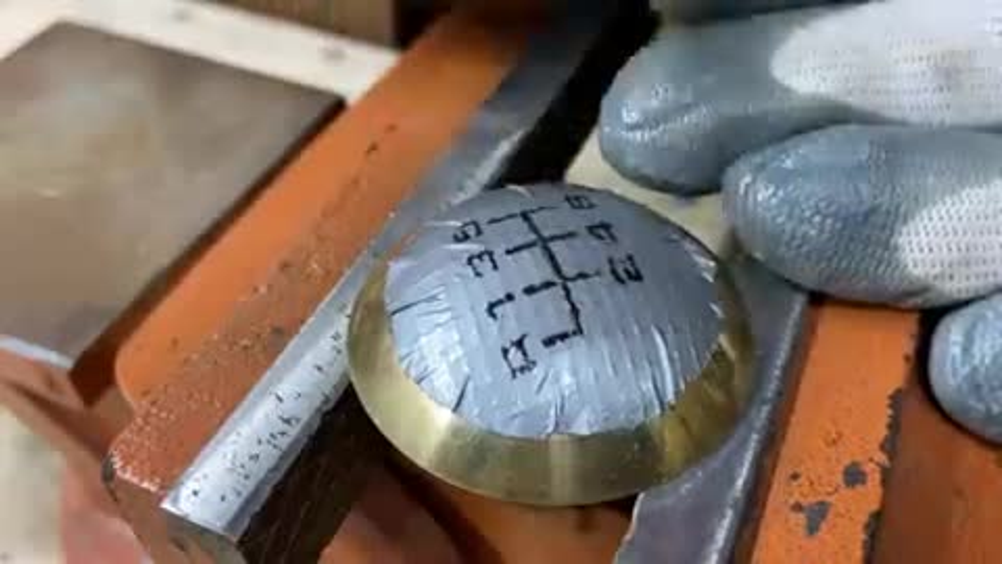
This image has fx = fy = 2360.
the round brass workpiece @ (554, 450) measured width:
0.049 metres.
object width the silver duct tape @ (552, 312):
0.043 metres.
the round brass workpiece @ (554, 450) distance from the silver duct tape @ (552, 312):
0.018 metres.
